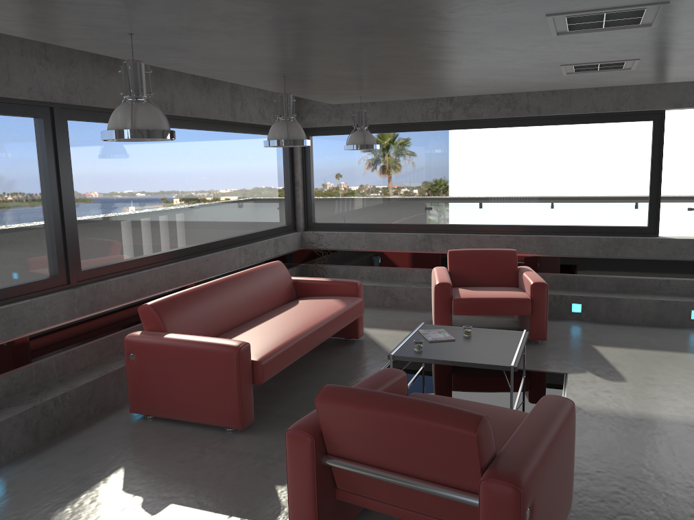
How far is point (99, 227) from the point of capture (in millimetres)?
5406

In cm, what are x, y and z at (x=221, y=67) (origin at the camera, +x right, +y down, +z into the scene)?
(-92, -140, 443)

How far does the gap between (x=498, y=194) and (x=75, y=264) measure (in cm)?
523

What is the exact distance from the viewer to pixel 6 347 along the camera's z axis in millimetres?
4405

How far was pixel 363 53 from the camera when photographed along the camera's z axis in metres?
4.02

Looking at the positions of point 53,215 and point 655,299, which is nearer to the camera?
point 53,215

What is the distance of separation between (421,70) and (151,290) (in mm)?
3234

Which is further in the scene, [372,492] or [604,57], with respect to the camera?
[604,57]

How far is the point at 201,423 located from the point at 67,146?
250 centimetres

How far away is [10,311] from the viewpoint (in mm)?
4426

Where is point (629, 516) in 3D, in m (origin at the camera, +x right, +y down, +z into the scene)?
(1.52, 1.39, 3.28)

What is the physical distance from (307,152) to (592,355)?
482 cm

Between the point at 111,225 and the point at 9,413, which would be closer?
the point at 9,413

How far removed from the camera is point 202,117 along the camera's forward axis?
21.5ft

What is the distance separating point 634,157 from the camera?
7.34 m

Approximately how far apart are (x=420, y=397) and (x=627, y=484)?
4.34 feet

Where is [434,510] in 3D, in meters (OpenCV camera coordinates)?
(0.40, 1.14, 2.76)

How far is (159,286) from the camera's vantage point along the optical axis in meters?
5.97

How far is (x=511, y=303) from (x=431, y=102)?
10.1 feet

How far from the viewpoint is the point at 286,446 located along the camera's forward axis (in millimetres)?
2984

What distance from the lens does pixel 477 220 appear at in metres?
8.13

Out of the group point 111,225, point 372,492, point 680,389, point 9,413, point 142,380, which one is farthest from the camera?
point 111,225

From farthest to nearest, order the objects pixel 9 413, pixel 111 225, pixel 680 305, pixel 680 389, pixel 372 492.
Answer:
pixel 680 305, pixel 111 225, pixel 680 389, pixel 9 413, pixel 372 492
